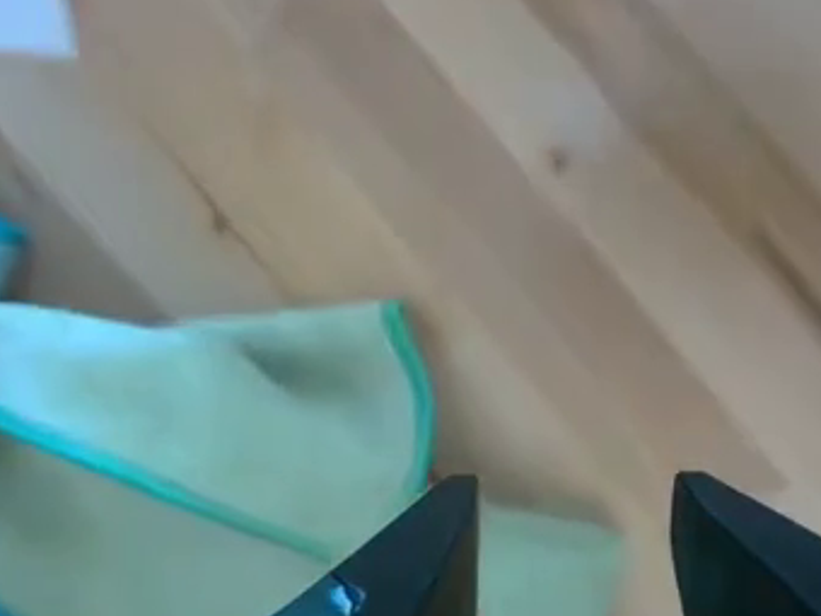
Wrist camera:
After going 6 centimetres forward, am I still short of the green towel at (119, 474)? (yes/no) yes
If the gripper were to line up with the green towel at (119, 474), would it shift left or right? left
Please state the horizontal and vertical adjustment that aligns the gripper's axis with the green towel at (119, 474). left by 13.1 centimetres / down by 5.2 centimetres
